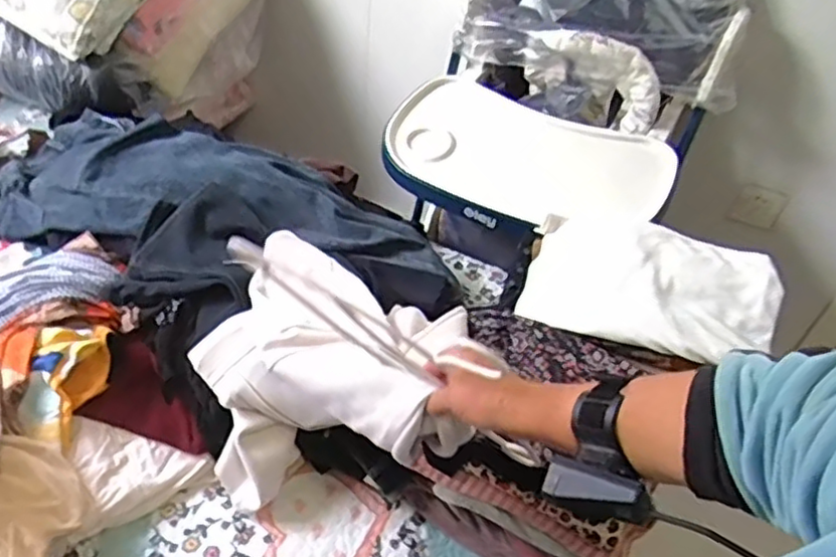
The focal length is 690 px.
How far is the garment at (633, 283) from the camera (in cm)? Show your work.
Edges: (531, 261), (777, 321)
Physical size ~ 34.9 cm
Size in the image = sqrt((777 - 531)**2 + (321 - 261)**2) = 253 px
Depth = focal length * physical size / size in the image = 690 * 34.9 / 253 = 95.2 cm
